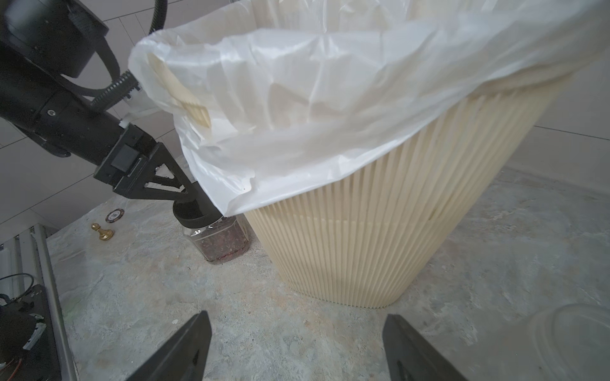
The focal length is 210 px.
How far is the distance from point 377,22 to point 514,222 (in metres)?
0.364

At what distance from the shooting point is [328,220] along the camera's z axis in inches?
6.41

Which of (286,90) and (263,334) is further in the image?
(263,334)

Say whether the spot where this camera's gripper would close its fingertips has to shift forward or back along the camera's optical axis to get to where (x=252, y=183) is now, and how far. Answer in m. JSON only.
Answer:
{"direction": "forward", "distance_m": 0.033}

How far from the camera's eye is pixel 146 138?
257 millimetres

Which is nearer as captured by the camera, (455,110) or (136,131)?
(455,110)

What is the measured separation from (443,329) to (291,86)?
13.03 inches

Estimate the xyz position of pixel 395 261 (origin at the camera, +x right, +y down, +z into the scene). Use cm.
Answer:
(8.9, 5.0, 19.0)

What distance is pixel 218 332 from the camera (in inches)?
12.23

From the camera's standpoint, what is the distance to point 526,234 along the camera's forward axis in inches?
13.16

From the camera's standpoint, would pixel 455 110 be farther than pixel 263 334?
No

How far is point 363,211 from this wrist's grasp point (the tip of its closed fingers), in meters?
0.083

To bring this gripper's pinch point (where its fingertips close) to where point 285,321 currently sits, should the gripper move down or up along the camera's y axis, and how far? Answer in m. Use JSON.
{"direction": "down", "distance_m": 0.109}

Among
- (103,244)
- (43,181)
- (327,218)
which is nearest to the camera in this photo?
(327,218)

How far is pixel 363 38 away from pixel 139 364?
1.398ft

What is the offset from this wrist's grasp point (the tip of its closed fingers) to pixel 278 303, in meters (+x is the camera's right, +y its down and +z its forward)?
(-0.027, 0.093, 0.229)

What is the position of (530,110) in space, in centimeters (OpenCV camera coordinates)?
(10.5, -3.8, 9.5)

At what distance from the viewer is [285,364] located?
0.274 meters

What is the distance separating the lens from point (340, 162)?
0.336ft

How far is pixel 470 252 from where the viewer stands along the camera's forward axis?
0.330 m

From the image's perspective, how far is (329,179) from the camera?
0.107 metres

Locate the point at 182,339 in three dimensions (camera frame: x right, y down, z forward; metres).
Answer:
(-0.039, 0.044, 0.074)

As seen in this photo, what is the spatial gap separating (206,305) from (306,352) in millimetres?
169

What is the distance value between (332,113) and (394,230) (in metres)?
0.108

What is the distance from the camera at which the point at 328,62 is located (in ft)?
0.237

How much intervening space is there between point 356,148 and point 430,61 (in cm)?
3.7

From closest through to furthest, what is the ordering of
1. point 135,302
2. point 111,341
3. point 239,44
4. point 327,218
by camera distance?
point 239,44
point 327,218
point 111,341
point 135,302
